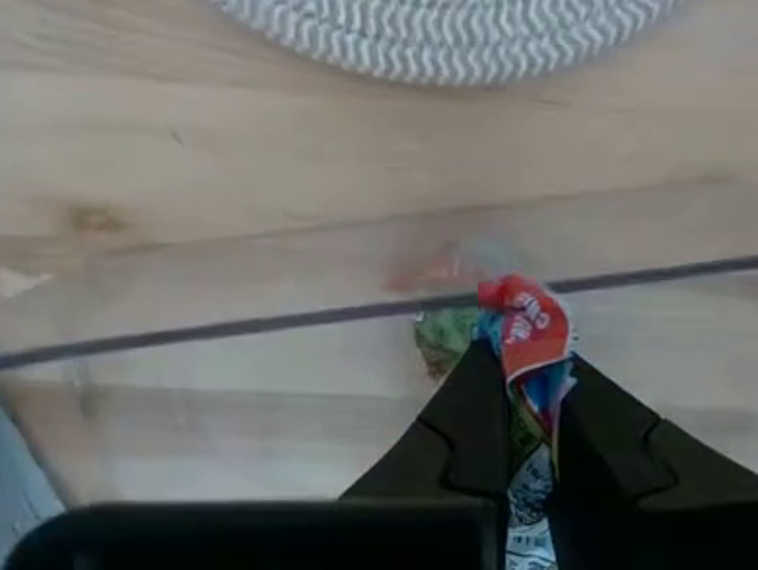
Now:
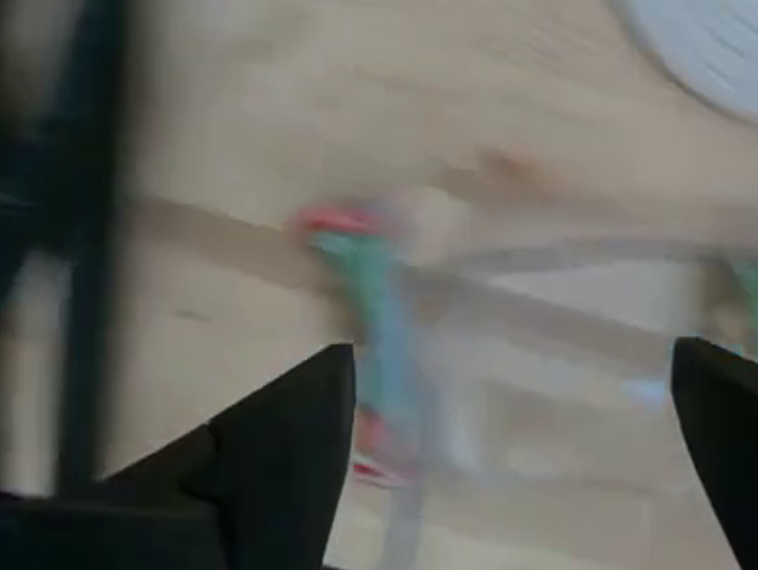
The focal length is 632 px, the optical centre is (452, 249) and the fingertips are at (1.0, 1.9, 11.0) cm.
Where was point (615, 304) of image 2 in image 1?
[296, 376]
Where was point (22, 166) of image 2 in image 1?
out of view
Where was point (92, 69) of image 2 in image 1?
out of view
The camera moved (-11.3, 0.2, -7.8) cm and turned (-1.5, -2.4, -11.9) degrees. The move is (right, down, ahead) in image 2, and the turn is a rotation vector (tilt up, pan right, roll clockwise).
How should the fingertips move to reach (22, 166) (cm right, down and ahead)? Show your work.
In image 1: out of view, so can't triangulate
Depth by eye ~ 25.7 cm
Right of the camera ~ -17.7 cm
Down from the camera ~ -3.4 cm
Offset = (right, down, depth) - fingertips = (-17.7, -3.4, 25.7) - (1.0, 1.9, 11.0) = (-18.7, -5.3, 14.7) cm
Would closing now pinch that exact spot? no
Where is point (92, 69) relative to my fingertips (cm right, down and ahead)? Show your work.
In image 1: out of view, so can't triangulate
Depth by eye ~ 24.4 cm
Right of the camera ~ -14.1 cm
Down from the camera ~ -7.1 cm
Offset = (right, down, depth) - fingertips = (-14.1, -7.1, 24.4) - (1.0, 1.9, 11.0) = (-15.1, -9.0, 13.4) cm
Would closing now pinch that exact spot? no
